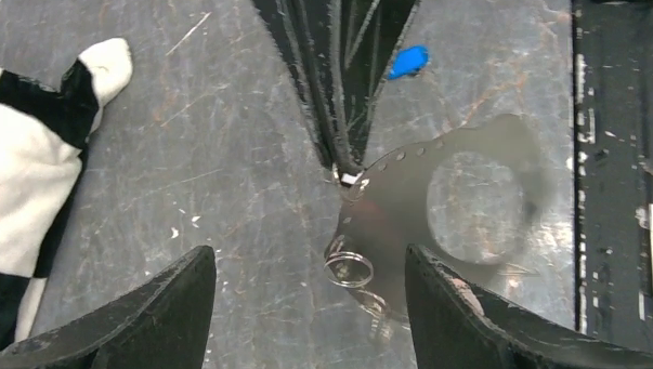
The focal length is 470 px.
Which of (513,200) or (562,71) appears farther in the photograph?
(562,71)

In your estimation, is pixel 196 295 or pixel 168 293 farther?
pixel 196 295

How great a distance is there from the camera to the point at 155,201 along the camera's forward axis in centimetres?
46.7

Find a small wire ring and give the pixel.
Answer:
(349, 266)

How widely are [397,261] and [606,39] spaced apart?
10.32 inches

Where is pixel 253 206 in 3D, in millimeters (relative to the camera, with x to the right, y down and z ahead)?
(-68, 21, 439)

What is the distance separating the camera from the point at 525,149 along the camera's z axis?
396 millimetres

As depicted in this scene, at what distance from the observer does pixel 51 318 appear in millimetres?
452

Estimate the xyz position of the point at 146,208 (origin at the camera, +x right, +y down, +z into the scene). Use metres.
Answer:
(-0.182, 0.024, 0.466)

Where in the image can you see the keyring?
[438,208]

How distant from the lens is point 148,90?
514 mm

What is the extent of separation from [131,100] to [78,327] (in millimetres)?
480

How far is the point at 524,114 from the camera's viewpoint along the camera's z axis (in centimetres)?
40.6

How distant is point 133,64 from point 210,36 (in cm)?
9.7

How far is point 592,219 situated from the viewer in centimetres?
36.6

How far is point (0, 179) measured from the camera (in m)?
0.400

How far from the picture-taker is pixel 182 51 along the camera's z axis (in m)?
0.521

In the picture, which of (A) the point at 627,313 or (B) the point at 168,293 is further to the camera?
(A) the point at 627,313

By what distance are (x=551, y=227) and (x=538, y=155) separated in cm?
6.2
